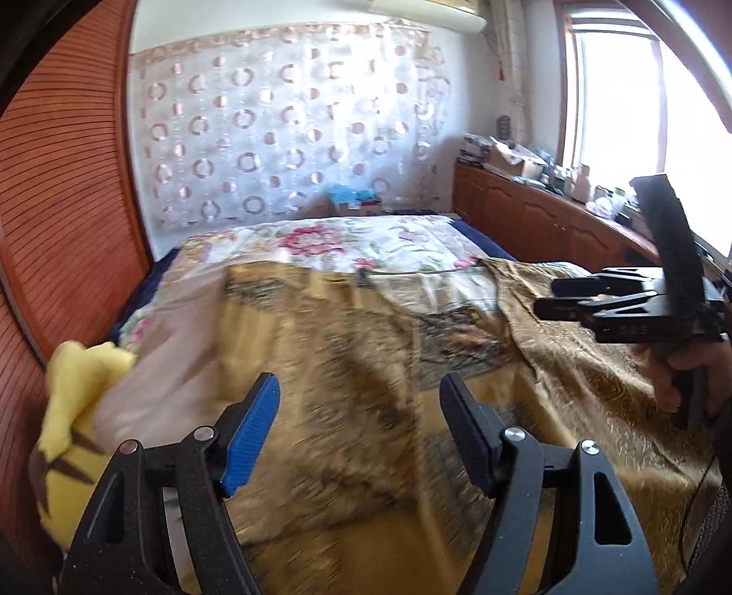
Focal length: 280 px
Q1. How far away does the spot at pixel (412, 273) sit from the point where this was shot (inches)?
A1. 13.7

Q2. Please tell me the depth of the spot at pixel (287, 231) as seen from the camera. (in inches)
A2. 44.5

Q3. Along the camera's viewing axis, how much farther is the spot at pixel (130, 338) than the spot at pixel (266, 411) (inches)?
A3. 16.2

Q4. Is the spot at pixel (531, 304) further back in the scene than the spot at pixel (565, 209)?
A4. no

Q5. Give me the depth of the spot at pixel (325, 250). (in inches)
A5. 38.9

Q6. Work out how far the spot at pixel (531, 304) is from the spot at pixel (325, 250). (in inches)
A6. 31.0

